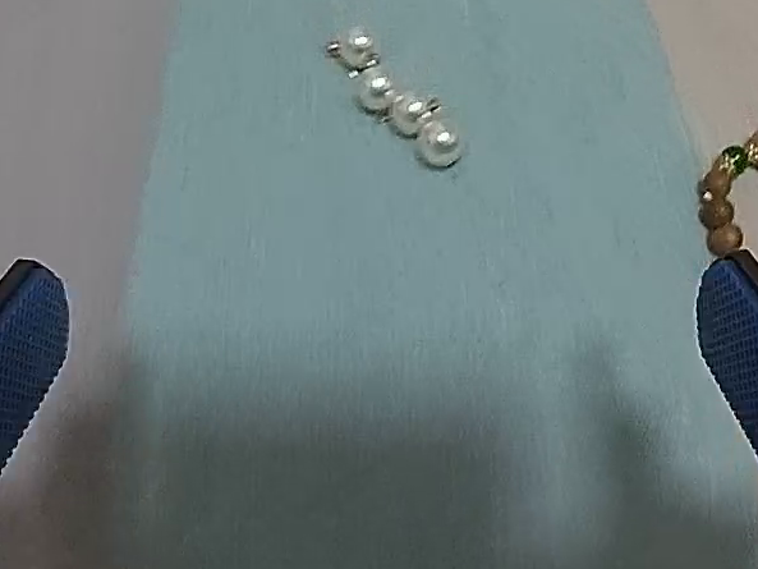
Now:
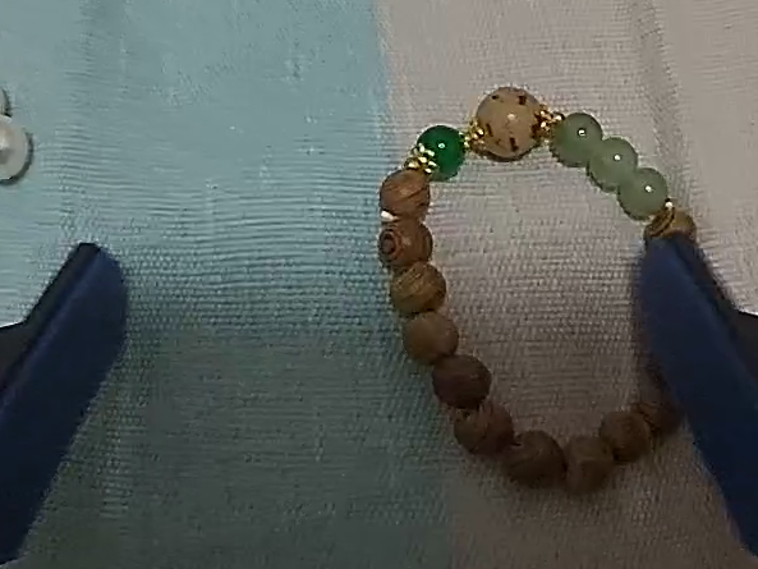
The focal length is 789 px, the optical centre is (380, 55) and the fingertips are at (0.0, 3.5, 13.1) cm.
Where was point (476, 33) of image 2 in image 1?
[729, 81]
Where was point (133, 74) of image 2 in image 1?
[520, 94]
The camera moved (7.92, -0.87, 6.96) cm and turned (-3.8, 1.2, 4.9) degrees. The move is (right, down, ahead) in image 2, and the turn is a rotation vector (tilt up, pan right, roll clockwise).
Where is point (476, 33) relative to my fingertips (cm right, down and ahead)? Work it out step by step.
Same point in image 1: (729, 81)
Lens distortion: too large to triangulate
Depth by eye ≈ 14.1 cm
Right of the camera = (x - centre x) × depth / focal length = (476 - 380) × 14.1 / 789 = 1.7 cm
Down from the camera = (y - centre y) × depth / focal length = (33 - 55) × 14.1 / 789 = -0.4 cm
Offset = (right, down, depth) - fingertips = (1.7, -0.4, 14.1) - (0.0, 3.5, 13.1) = (1.7, -3.9, 1.0) cm
Is that point where the fingertips would close? no
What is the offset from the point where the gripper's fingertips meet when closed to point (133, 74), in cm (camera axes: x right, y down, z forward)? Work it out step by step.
Same point in image 1: (520, 94)
Lens distortion: small
Without the rotation = (520, 94) rotated by (3.8, -1.2, -4.9) degrees = (504, 30)
Disparity in x = 504 - 133 = 371 px
Pixels from centre = 504 - 380 = 124 px
Depth = (focal length × move right - pixels from centre × move ahead) / disparity = (789 × 7.92 - 124 × 6.96) / 371 = (6248.88 - 863.04) / 371 = 5385.84 / 371 = 14.5 cm
Right of the camera ≈ -4.7 cm
Down from the camera ≈ 0.4 cm
Offset = (right, down, depth) - fingertips = (-4.7, 0.4, 14.5) - (0.0, 3.5, 13.1) = (-4.7, -3.1, 1.4) cm
Is that point where the fingertips would close? no
